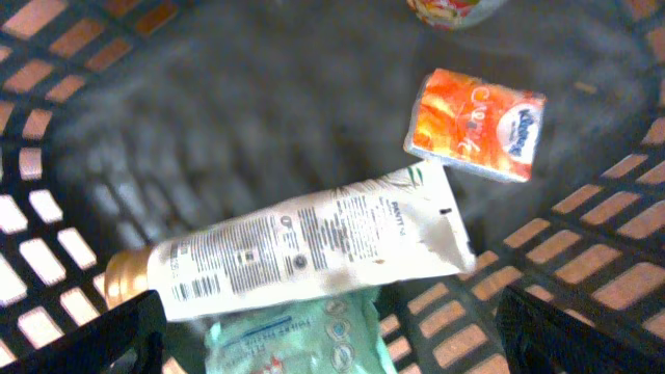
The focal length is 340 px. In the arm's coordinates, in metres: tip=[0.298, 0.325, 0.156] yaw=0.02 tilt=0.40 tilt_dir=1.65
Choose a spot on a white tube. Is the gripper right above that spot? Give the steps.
White tube: at (372, 233)
Going straight down, the gripper lands at: (336, 237)
Error right in the picture: about 0.021 m
Error up in the picture: about 0.002 m
Picture right, in the arm's axes = (cos(yaw), sin(yaw)) = (cos(0.02), sin(0.02)) = (1.000, 0.020)
Picture up, in the arm's axes = (-sin(yaw), cos(yaw)) = (-0.020, 1.000)
Move = error right * picture right + error up * picture up = 0.021 * (1.000, 0.020) + 0.002 * (-0.020, 1.000) = (0.021, 0.002) m
Goal = tip + move = (0.298, 0.325) + (0.021, 0.002) = (0.319, 0.327) m
Length of the move = sqrt(0.021^2 + 0.002^2) = 0.021 m
Lined up (within 0.02 m)? 0.021 >= 0.02, so no
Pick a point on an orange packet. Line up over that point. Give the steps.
Orange packet: at (476, 118)
Going straight down, the gripper lands at: (336, 237)
Error right in the picture: about 0.081 m
Error up in the picture: about 0.069 m
Picture right, in the arm's axes = (cos(yaw), sin(yaw)) = (cos(0.02), sin(0.02)) = (1.000, 0.020)
Picture up, in the arm's axes = (-sin(yaw), cos(yaw)) = (-0.020, 1.000)
Move = error right * picture right + error up * picture up = 0.081 * (1.000, 0.020) + 0.069 * (-0.020, 1.000) = (0.080, 0.071) m
Goal = tip + move = (0.298, 0.325) + (0.080, 0.071) = (0.378, 0.396) m
Length of the move = sqrt(0.080^2 + 0.071^2) = 0.107 m
Lined up already (within 0.02 m)? 0.107 >= 0.02, so no
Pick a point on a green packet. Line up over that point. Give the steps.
Green packet: at (315, 336)
Going straight down, the gripper lands at: (336, 237)
Error right in the picture: about -0.010 m
Error up in the picture: about -0.052 m
Picture right, in the arm's axes = (cos(yaw), sin(yaw)) = (cos(0.02), sin(0.02)) = (1.000, 0.020)
Picture up, in the arm's axes = (-sin(yaw), cos(yaw)) = (-0.020, 1.000)
Move = error right * picture right + error up * picture up = -0.010 * (1.000, 0.020) + (-0.052) * (-0.020, 1.000) = (-0.009, -0.052) m
Goal = tip + move = (0.298, 0.325) + (-0.009, -0.052) = (0.289, 0.273) m
Length of the move = sqrt((-0.009)^2 + (-0.052)^2) = 0.053 m
Lined up already (within 0.02 m)? 0.053 >= 0.02, so no
